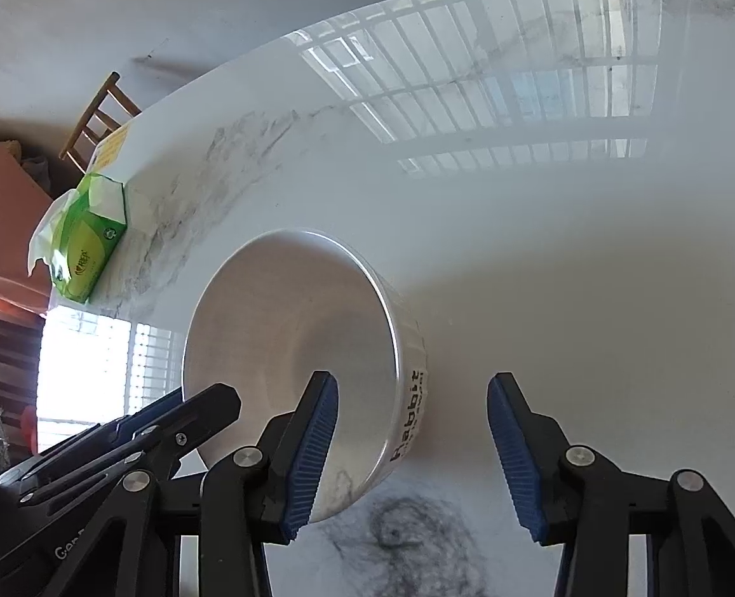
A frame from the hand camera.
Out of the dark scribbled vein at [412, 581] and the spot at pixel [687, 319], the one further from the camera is the dark scribbled vein at [412, 581].
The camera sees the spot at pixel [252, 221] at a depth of 26.0 cm.
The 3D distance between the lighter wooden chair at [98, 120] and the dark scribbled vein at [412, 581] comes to 158.2 cm.
